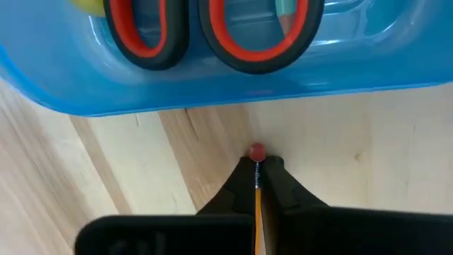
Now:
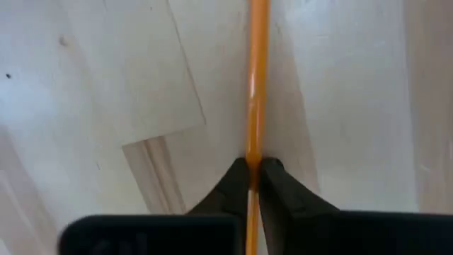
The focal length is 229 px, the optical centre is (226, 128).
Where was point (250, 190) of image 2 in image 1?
on the gripper
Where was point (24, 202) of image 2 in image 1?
out of view
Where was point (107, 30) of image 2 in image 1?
out of view
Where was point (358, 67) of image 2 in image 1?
out of view
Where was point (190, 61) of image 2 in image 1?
out of view
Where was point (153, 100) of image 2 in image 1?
out of view
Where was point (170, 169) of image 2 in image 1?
out of view
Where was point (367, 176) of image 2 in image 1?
out of view
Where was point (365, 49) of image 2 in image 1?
out of view
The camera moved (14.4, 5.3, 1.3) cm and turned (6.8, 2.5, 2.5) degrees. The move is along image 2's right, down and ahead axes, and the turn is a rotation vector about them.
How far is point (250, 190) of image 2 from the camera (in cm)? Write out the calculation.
Match in image 1: it moves with the camera, so can't triangulate
Depth ≈ 9.2 cm
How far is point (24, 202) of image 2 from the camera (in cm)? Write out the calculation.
Match in image 1: out of view, so can't triangulate
Depth ≈ 9.3 cm
